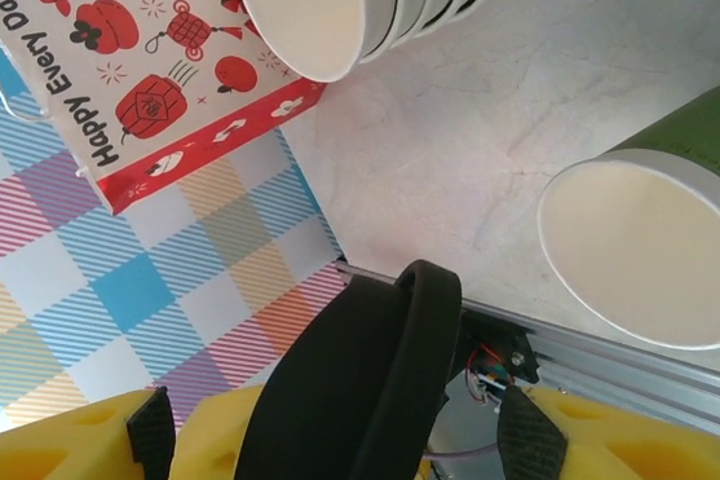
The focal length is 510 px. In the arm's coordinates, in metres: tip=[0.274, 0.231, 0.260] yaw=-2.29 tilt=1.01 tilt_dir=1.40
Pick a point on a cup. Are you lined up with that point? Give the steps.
Cup: at (644, 220)
Where the gripper would land if it went straight down: right of the image
Error right in the image: about -0.006 m
Error up in the image: about -0.094 m
Image right, in the arm's axes = (cos(yaw), sin(yaw)) = (cos(-2.29), sin(-2.29)) = (-0.659, -0.752)
Image up, in the arm's axes = (-sin(yaw), cos(yaw)) = (0.752, -0.659)
Move = error right * image right + error up * image up = -0.006 * (-0.659, -0.752) + (-0.094) * (0.752, -0.659) = (-0.067, 0.066) m
New position = tip + move = (0.274, 0.231) + (-0.067, 0.066) = (0.207, 0.297) m
Distance to move = sqrt((-0.067)^2 + 0.066^2) = 0.094 m
Lined up (within 0.02 m)? 0.094 >= 0.02, so no
